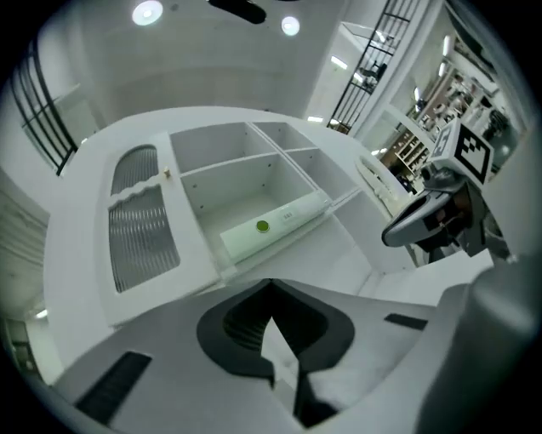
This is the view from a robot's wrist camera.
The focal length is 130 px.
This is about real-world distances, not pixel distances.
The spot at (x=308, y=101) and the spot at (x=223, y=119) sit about 504 cm from each other.
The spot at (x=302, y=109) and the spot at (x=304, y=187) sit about 596 cm from each other.
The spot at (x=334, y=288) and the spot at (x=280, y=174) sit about 59 cm from each other.
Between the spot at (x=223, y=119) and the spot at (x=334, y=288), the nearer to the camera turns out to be the spot at (x=334, y=288).
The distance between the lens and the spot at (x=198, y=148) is 56 cm.
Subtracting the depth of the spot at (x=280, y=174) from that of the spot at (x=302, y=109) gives 379 cm.
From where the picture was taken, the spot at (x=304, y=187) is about 48 cm away.
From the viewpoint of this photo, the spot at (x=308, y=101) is 398 cm away.
